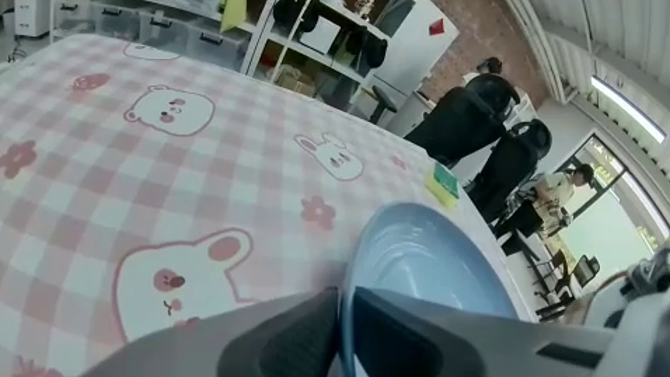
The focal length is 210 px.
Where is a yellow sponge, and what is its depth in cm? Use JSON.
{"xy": [440, 181], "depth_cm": 33.9}
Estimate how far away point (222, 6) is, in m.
1.120
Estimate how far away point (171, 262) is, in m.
0.095
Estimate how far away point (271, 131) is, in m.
0.225
